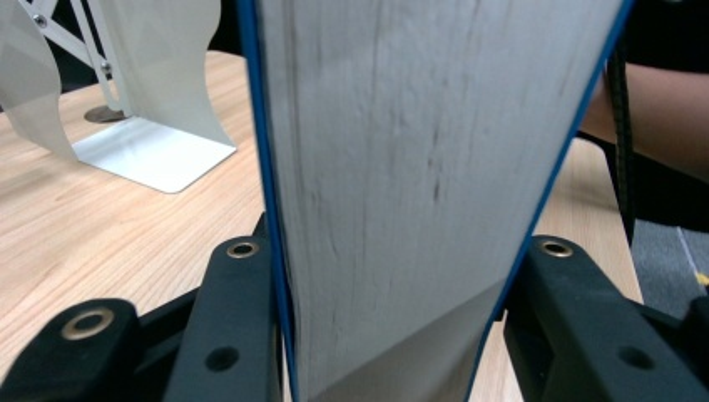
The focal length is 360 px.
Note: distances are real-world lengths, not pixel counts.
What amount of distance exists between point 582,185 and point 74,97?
56.2cm

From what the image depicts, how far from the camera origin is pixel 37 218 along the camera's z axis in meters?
0.26

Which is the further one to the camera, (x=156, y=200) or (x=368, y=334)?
(x=156, y=200)

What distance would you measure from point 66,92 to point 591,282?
545 mm

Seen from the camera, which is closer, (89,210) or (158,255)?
(158,255)

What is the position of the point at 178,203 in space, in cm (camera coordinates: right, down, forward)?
(-13.9, 0.2, 28.5)

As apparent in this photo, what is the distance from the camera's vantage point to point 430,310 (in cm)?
6.8

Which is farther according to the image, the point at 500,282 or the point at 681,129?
the point at 681,129

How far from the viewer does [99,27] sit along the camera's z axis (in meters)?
0.33

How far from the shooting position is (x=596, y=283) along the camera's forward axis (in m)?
0.07

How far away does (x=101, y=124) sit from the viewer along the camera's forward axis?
372 millimetres

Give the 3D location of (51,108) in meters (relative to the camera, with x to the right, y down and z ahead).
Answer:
(-0.220, -0.068, 0.261)

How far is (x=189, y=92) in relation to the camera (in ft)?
1.11

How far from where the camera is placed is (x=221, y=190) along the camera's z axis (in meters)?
0.30

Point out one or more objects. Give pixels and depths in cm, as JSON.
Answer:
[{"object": "white page block", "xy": [427, 183], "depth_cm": 5.0}]

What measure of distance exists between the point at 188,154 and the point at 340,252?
0.33 m

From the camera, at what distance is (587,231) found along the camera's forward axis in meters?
0.30

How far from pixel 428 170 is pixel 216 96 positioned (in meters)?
0.46
